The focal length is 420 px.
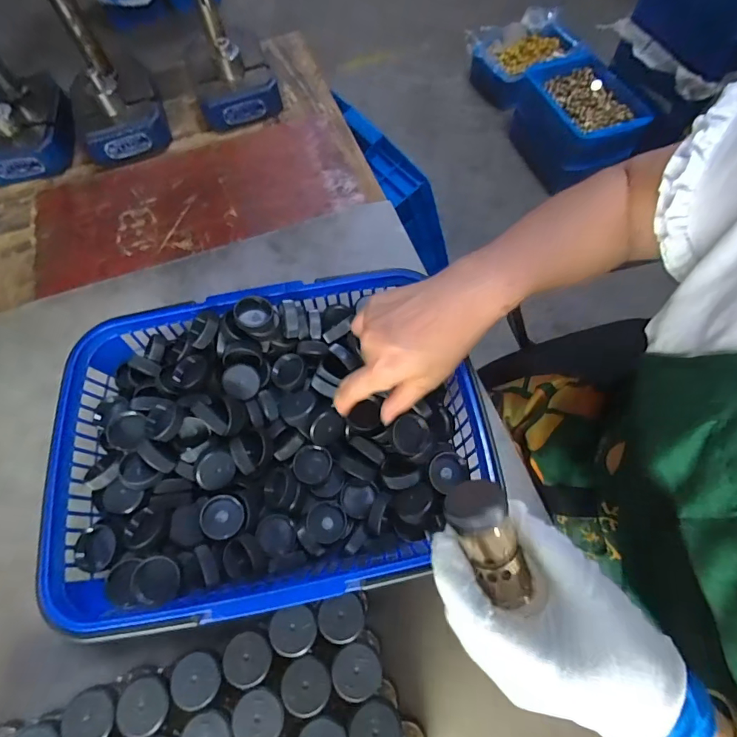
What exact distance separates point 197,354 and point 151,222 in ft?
0.925

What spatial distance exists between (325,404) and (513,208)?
3.844 feet

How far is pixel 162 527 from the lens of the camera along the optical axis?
13.50 inches

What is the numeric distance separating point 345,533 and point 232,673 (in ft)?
0.416

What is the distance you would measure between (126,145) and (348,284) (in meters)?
0.475

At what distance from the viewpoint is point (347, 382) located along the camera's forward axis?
1.050 feet

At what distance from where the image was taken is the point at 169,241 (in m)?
0.549

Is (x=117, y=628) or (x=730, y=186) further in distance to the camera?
(x=117, y=628)

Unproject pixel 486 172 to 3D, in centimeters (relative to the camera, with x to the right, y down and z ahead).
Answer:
(37.4, -62.0, 132.7)

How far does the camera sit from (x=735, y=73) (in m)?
0.947

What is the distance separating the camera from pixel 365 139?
751 mm

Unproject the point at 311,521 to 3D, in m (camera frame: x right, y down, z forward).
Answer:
(-0.050, 0.136, 0.372)

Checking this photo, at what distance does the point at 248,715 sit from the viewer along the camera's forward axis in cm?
28.0

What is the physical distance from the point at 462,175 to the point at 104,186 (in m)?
1.066

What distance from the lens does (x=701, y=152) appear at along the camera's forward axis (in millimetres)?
258

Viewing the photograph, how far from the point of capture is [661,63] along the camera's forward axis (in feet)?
3.433

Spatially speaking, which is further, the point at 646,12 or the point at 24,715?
the point at 646,12

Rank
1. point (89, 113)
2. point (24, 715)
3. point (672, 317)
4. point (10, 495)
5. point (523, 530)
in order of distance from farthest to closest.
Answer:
1. point (89, 113)
2. point (10, 495)
3. point (24, 715)
4. point (672, 317)
5. point (523, 530)

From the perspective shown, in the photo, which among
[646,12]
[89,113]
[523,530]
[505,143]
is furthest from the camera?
[505,143]

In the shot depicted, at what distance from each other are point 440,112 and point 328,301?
53.42 inches

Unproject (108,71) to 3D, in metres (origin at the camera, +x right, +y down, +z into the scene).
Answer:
(-0.397, -0.453, 0.639)

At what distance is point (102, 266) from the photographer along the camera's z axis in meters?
0.533

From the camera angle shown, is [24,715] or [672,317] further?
[24,715]
